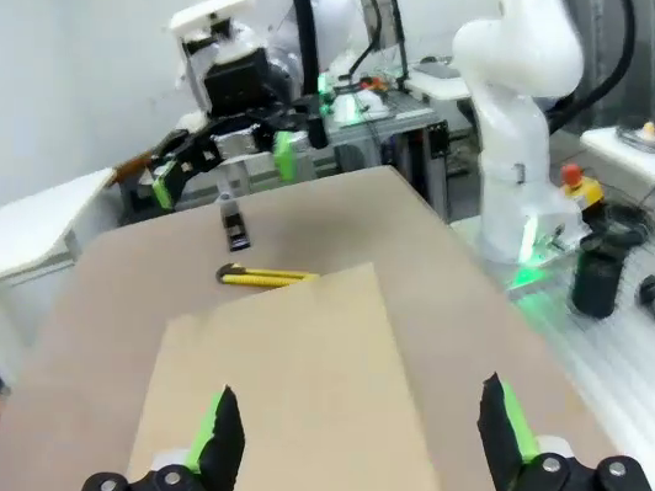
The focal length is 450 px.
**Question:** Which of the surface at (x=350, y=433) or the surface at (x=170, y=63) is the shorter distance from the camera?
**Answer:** the surface at (x=350, y=433)

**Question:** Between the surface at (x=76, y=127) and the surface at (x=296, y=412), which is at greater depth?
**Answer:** the surface at (x=76, y=127)

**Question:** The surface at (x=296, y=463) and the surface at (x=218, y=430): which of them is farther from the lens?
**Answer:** the surface at (x=296, y=463)

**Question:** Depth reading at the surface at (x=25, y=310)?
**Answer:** approximately 1592mm

